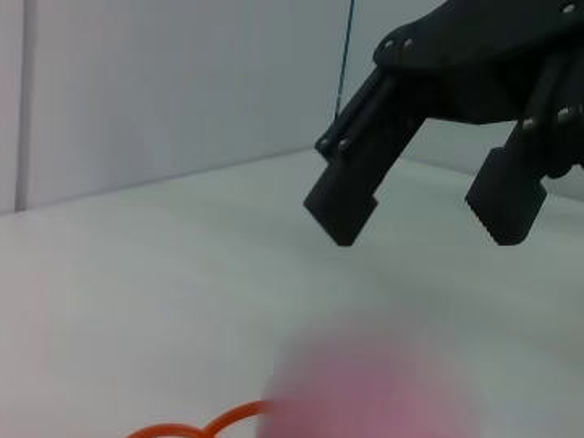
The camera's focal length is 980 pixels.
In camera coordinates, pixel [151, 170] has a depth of 67.7 cm.
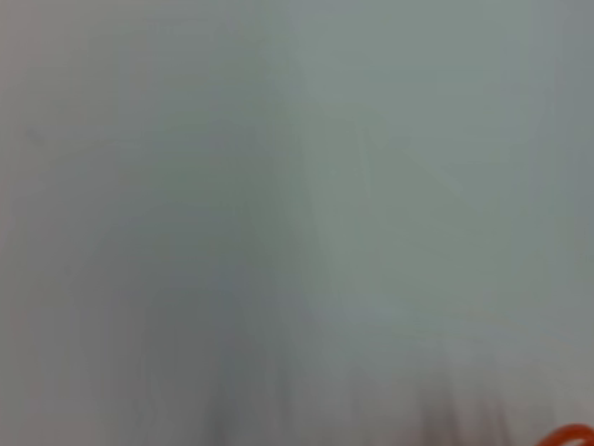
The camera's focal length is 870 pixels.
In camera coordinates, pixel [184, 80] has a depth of 23.2 cm.
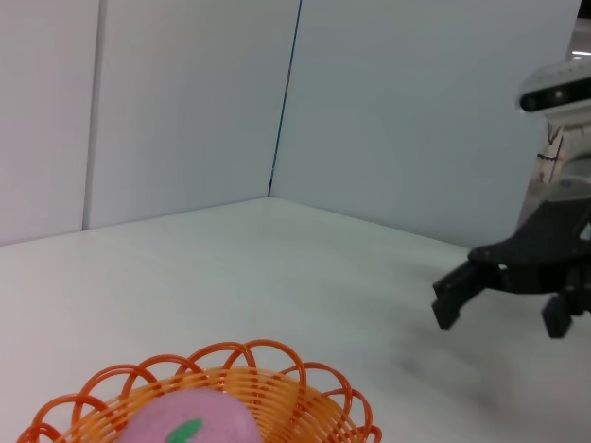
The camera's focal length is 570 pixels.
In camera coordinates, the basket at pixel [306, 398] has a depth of 29.1 cm.
